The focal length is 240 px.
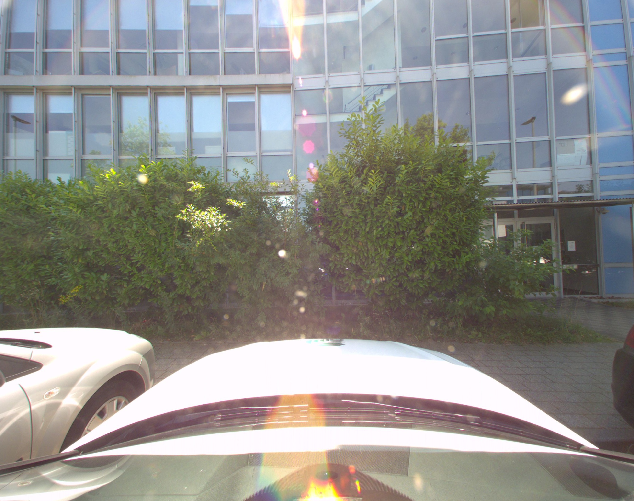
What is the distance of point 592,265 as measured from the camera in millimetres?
7496

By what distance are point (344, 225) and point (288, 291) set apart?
140cm

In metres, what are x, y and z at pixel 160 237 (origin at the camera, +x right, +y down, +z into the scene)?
(-2.71, -0.19, 3.99)

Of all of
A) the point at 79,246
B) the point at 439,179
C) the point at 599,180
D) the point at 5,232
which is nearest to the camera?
the point at 439,179

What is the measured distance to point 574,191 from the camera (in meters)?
8.19

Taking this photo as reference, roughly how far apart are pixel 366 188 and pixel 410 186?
2.70 ft

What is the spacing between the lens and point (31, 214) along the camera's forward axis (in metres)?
4.47

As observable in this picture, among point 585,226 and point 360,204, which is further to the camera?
point 585,226

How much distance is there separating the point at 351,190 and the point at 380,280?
5.08 feet

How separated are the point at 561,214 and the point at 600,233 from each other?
139 centimetres

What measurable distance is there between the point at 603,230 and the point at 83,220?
13352 millimetres

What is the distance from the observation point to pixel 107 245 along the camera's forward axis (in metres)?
4.16

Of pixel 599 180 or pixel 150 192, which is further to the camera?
pixel 599 180

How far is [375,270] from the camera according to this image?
401cm

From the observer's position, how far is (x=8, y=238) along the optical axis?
169 inches

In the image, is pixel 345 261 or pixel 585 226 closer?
pixel 345 261

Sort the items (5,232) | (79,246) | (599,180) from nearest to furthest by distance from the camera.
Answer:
1. (79,246)
2. (5,232)
3. (599,180)

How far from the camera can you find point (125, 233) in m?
3.97

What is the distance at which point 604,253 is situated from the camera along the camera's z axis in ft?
24.7

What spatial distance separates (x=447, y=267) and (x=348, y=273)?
1.64 metres

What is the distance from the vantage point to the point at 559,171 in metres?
7.65

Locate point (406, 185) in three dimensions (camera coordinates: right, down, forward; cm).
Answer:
(140, -103, 390)

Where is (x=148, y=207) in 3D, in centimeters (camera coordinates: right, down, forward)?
(-292, -69, 400)
